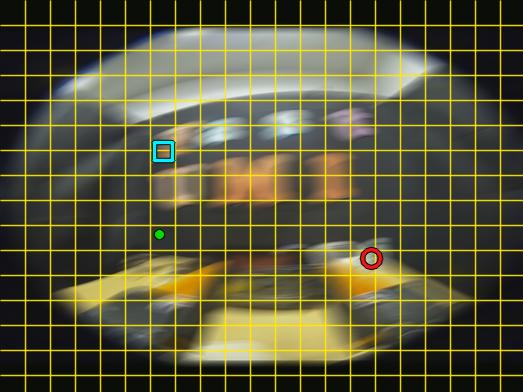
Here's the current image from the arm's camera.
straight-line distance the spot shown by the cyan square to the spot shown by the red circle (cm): 131.2
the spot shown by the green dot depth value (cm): 103.1
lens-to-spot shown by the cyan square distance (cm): 105.5
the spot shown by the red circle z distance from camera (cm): 44.3
